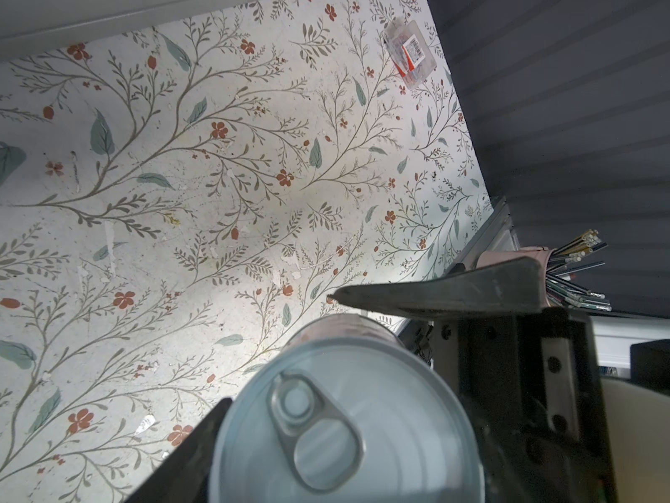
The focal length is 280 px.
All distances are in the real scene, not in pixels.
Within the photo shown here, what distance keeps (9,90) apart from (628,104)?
680mm

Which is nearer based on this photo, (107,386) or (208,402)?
(107,386)

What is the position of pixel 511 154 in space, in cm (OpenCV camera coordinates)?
(34.2, -17.5, 53.6)

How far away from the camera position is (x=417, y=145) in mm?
434

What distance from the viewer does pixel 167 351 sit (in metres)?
0.25

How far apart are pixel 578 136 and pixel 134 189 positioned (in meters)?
0.62

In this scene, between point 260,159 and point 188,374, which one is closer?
point 188,374

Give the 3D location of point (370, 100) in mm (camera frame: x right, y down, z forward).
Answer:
(49, -191, 383)

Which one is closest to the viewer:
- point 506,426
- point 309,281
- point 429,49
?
point 506,426

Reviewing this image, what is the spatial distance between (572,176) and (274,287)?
1.773 feet

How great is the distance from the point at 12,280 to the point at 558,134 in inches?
27.18

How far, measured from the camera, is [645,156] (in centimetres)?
40.7

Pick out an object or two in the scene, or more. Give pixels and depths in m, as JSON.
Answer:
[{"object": "pink can", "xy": [346, 431], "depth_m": 0.077}]

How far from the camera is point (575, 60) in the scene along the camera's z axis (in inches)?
16.07

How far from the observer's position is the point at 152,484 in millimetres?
63

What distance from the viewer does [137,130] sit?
0.794ft

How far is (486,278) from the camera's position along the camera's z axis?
0.10m

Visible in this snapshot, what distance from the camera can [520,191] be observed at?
562 millimetres
